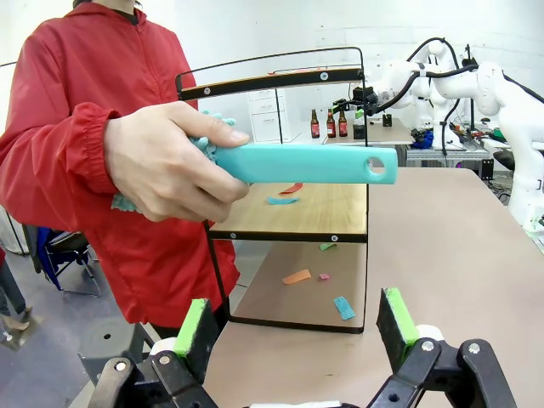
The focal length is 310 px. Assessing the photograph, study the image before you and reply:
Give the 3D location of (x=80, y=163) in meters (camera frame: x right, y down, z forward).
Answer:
(-0.165, -0.044, 0.216)

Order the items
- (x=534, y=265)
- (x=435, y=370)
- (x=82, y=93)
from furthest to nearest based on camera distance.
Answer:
1. (x=534, y=265)
2. (x=82, y=93)
3. (x=435, y=370)

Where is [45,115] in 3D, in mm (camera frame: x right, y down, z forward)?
(-320, -139, 319)

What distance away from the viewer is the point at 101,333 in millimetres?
1073

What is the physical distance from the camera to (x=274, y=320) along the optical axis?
456mm

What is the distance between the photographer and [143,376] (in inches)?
3.51

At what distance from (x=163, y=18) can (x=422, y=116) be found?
8.089ft

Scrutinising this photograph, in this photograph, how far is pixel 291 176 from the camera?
0.231 metres

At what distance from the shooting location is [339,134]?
2.220 meters

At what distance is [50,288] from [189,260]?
2402mm

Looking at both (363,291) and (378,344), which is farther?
(363,291)

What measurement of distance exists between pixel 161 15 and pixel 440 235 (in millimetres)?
2424

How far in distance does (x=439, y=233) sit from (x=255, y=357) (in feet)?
1.569

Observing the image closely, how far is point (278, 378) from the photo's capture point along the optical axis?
35.2cm

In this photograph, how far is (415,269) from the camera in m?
0.518

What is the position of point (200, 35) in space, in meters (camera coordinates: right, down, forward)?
(-0.688, -1.578, 2.299)

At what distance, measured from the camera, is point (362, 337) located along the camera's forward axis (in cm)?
39.6

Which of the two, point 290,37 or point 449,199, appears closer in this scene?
point 449,199

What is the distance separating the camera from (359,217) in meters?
0.379

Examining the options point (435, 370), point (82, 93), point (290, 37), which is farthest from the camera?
point (290, 37)

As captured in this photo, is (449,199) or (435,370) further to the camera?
(449,199)

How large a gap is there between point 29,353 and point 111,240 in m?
1.860

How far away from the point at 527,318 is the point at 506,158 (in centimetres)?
248.4
